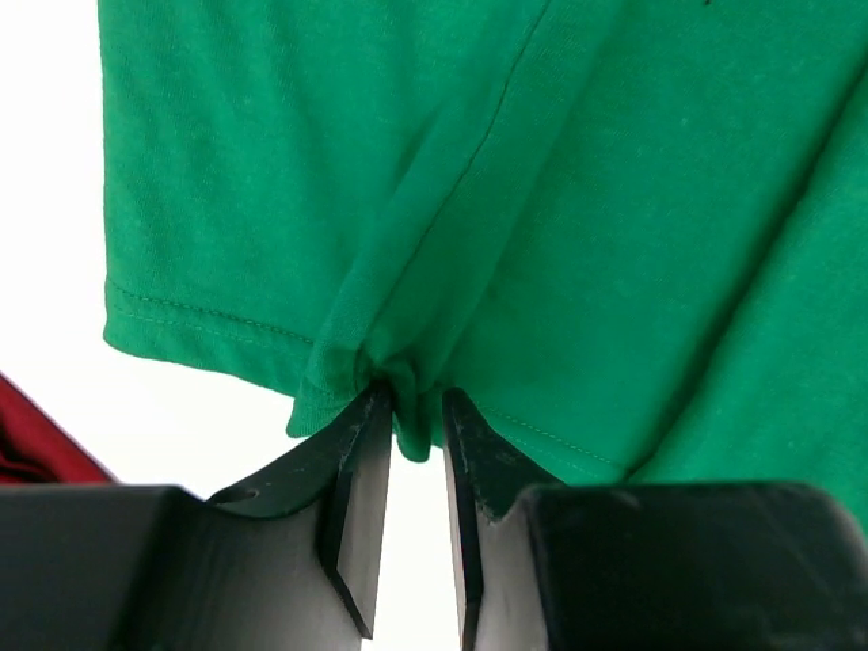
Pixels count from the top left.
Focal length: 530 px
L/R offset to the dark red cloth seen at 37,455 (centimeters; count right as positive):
-14.6
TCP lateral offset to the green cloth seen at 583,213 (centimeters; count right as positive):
4.1
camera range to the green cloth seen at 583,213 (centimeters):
12.8
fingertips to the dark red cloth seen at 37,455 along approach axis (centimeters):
0.8
